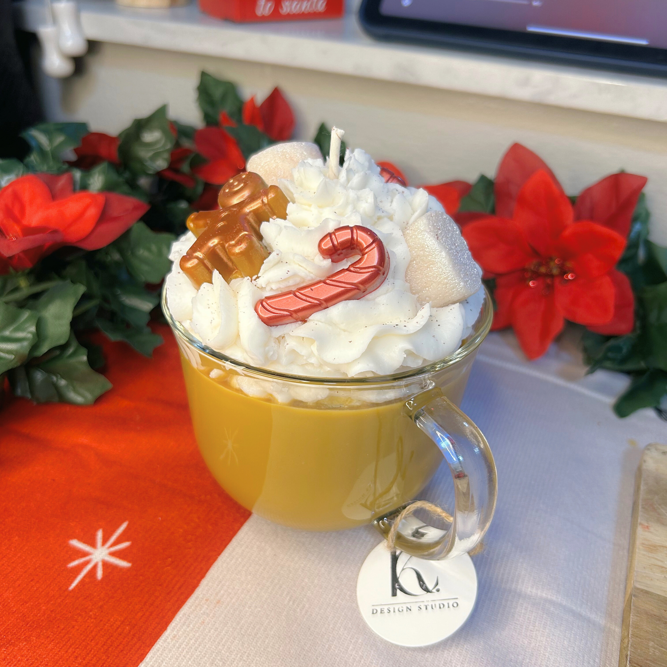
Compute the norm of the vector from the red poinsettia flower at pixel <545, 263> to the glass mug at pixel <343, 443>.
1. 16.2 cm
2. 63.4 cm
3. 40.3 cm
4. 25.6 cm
1

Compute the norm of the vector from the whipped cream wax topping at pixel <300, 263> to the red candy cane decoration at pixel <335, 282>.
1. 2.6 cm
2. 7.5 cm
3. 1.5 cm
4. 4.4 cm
3

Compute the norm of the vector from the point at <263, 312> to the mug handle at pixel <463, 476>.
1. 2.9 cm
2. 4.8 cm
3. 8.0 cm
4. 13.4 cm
3

